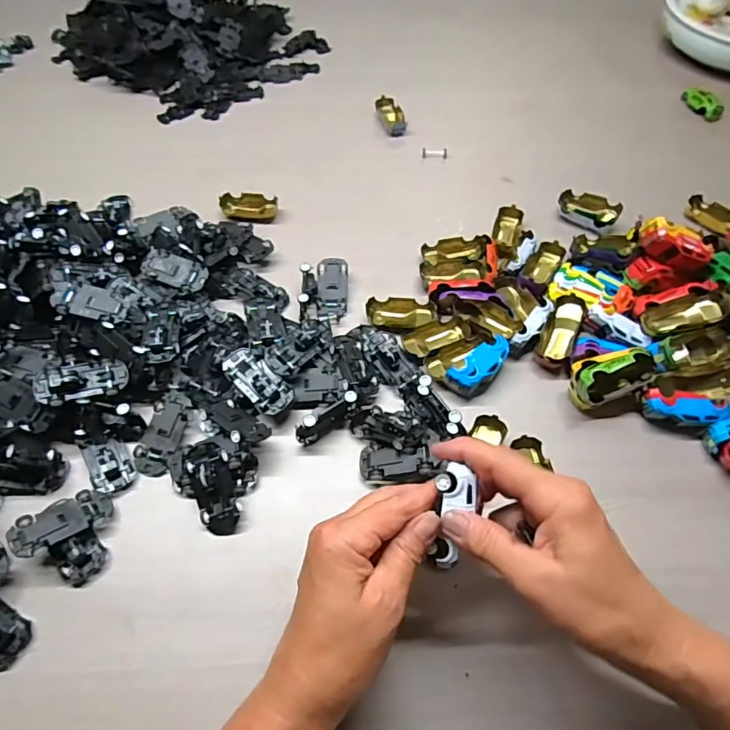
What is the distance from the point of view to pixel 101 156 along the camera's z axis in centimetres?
63.0

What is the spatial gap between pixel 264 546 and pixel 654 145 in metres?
0.672

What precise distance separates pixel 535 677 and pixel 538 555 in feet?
0.401

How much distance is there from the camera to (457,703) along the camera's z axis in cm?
31.2

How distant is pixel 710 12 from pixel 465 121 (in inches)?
17.21

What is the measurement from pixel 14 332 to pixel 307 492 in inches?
11.34

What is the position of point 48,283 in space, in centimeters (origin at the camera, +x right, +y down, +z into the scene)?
(-27.5, -7.1, 43.3)

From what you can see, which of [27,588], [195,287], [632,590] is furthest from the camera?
[195,287]

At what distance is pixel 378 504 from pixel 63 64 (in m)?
0.831

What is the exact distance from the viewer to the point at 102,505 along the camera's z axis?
0.372 meters

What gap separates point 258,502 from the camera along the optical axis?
1.250 feet

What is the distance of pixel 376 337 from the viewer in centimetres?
44.9

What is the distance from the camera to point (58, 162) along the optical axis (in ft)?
2.023

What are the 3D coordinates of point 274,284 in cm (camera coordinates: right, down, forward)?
(-9.0, -8.0, 49.4)

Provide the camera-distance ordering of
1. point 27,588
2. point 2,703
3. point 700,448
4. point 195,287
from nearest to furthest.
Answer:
point 2,703
point 27,588
point 700,448
point 195,287

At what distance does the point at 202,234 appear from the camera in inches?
19.94

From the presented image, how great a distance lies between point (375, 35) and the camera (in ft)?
2.609

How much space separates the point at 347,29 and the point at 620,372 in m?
0.721

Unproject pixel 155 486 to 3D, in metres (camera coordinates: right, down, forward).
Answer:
(-0.163, 0.095, 0.388)

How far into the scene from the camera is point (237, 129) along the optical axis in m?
0.659

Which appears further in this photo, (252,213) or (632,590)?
(252,213)

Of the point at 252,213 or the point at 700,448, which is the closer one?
the point at 700,448

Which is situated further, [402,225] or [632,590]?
[402,225]
